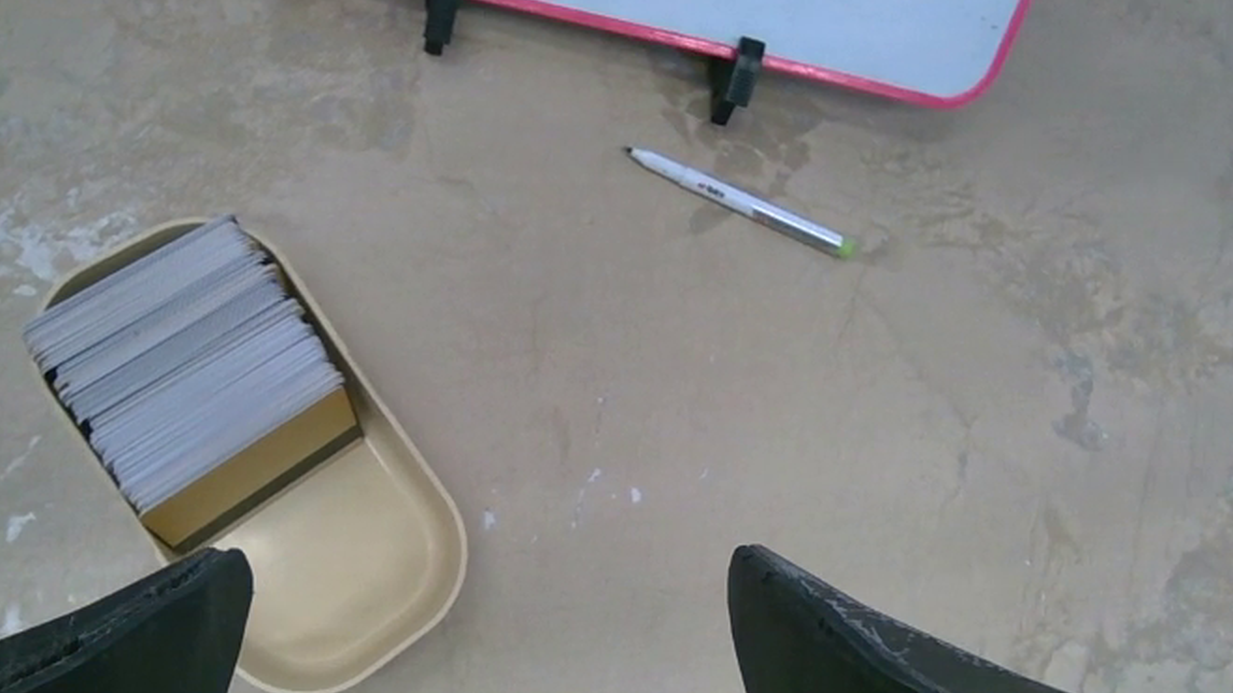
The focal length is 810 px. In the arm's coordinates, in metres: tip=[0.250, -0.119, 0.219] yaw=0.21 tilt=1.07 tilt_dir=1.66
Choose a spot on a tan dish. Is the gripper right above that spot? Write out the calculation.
Tan dish: pixel (354, 538)
Going straight down, the gripper lands at: (402, 593)
Offset right in the picture: about -0.022 m
Offset up in the picture: about 0.023 m
Picture right, in the arm's axes = (cos(yaw), sin(yaw)) = (cos(0.21), sin(0.21)) = (0.978, 0.208)
Picture up, in the arm's axes = (-sin(yaw), cos(yaw)) = (-0.208, 0.978)
Move = offset right * picture right + offset up * picture up = -0.022 * (0.978, 0.208) + 0.023 * (-0.208, 0.978) = (-0.026, 0.018) m
Target = tip + move = (0.250, -0.119) + (-0.026, 0.018) = (0.224, -0.101) m
Length of the move = sqrt((-0.026)^2 + 0.018^2) = 0.032 m
Lined up (within 0.02 m)? 0.032 >= 0.02, so no
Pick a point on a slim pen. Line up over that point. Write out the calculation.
Slim pen: pixel (694, 180)
Going straight down, the gripper lands at: (402, 593)
Offset right in the picture: about 0.139 m
Offset up in the picture: about 0.208 m
Picture right, in the arm's axes = (cos(yaw), sin(yaw)) = (cos(0.21), sin(0.21)) = (0.978, 0.208)
Picture up, in the arm's axes = (-sin(yaw), cos(yaw)) = (-0.208, 0.978)
Move = offset right * picture right + offset up * picture up = 0.139 * (0.978, 0.208) + 0.208 * (-0.208, 0.978) = (0.093, 0.232) m
Target = tip + move = (0.250, -0.119) + (0.093, 0.232) = (0.343, 0.113) m
Length of the move = sqrt(0.093^2 + 0.232^2) = 0.250 m
Lined up before the move (within 0.02 m)? 0.250 >= 0.02, so no
